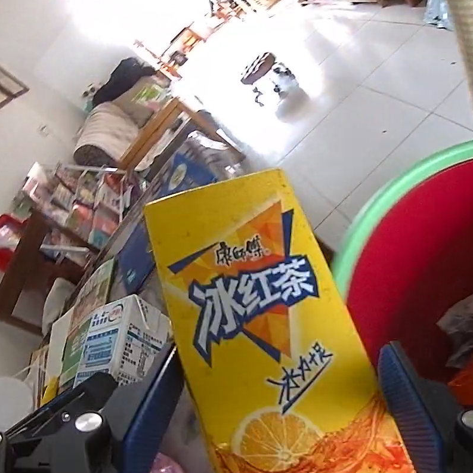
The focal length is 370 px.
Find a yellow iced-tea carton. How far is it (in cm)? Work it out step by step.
Location: (280, 358)
Opposite edges: (192, 398), (357, 333)
Size in the image = sqrt((357 - 192)^2 + (398 - 333)^2) = 177 px
True size: about 5.5 cm
Distance = focal length * true size / size in the image = 370 * 5.5 / 177 = 11.5 cm
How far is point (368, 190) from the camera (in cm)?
142.2
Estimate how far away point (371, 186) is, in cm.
142.4
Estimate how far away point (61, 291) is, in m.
1.03
